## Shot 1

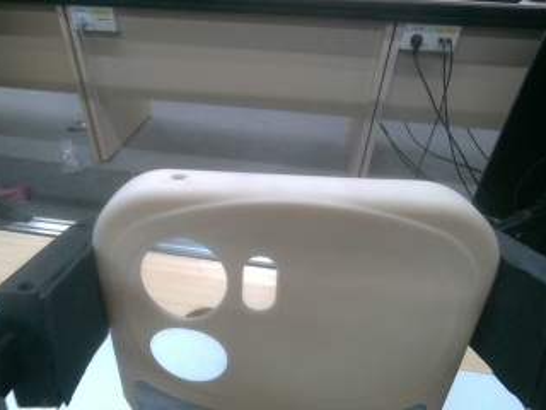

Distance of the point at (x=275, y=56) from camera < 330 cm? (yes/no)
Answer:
yes
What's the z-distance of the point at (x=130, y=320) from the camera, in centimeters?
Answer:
8 cm
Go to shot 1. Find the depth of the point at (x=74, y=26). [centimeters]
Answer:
133 cm
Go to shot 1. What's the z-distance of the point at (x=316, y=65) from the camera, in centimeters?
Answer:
137 cm
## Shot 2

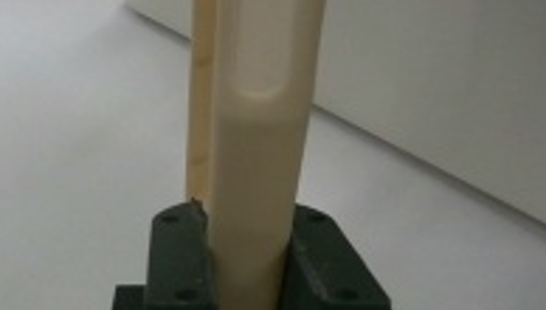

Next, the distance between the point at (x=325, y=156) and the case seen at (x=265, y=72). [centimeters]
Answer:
20 cm
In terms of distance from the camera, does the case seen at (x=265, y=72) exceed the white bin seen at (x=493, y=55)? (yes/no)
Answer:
no
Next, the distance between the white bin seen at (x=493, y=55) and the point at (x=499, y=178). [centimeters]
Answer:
5 cm
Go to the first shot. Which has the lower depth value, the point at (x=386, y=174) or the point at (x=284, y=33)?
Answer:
the point at (x=284, y=33)
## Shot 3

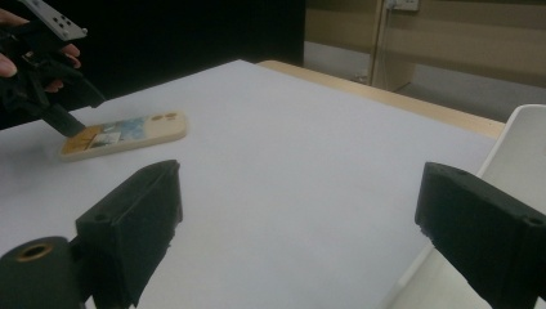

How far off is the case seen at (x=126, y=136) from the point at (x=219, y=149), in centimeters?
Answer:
14 cm
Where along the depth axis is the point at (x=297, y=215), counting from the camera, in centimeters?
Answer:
27 cm
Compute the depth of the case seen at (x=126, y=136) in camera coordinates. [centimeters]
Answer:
39 cm
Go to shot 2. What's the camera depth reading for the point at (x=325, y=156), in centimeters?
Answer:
28 cm
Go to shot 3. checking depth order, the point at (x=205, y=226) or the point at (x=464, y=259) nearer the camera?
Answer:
the point at (x=464, y=259)
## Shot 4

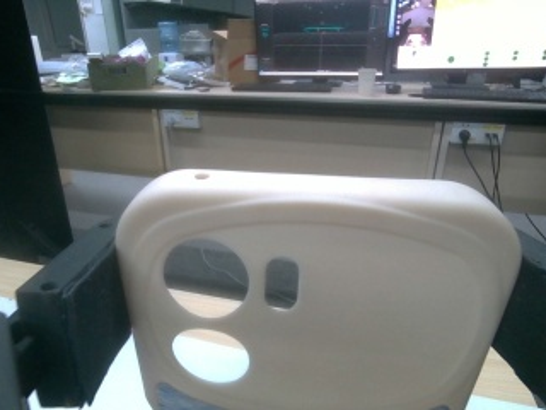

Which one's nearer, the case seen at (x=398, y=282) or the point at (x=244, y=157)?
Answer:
the case seen at (x=398, y=282)
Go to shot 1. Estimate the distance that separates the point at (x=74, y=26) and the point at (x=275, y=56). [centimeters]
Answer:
77 cm
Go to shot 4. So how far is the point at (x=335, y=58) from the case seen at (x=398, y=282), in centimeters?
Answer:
182 cm
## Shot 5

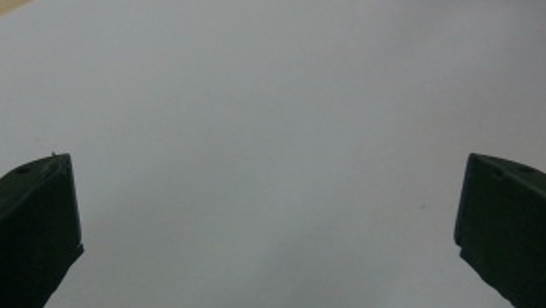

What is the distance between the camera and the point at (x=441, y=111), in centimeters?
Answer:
25 cm
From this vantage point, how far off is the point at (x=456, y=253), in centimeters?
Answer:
19 cm
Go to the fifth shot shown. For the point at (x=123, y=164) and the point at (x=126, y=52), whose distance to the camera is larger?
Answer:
the point at (x=126, y=52)
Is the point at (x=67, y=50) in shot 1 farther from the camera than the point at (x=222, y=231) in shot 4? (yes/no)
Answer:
yes
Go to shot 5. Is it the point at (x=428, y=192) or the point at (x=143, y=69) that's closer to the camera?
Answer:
the point at (x=428, y=192)
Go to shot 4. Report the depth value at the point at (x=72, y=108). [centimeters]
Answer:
175 cm
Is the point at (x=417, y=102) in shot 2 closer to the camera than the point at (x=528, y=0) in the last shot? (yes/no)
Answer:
yes
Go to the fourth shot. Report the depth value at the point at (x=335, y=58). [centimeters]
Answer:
174 cm
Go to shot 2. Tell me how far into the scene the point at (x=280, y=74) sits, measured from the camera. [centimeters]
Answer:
8 cm
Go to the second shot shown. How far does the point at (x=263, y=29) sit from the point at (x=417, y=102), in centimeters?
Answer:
20 cm
